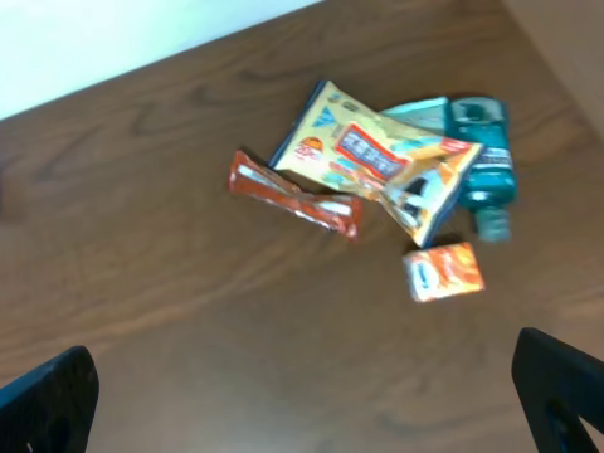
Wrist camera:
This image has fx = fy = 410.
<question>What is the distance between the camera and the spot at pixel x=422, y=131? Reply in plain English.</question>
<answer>Approximately 49.2 cm.</answer>
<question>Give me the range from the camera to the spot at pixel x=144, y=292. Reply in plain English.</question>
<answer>48.5 cm or so.</answer>
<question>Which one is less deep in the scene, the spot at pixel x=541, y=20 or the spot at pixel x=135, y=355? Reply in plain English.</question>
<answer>The spot at pixel x=135, y=355, by the look of it.</answer>
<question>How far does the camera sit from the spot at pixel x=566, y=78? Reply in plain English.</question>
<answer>It's about 54.6 cm away.</answer>
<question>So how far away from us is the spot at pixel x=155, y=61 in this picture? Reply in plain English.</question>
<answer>I'd estimate 56.8 cm.</answer>
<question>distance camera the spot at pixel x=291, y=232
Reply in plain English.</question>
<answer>The camera is 50.0 cm from the spot at pixel x=291, y=232.</answer>
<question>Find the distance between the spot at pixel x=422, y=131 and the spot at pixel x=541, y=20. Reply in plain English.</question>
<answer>That's roughly 26.7 cm.</answer>
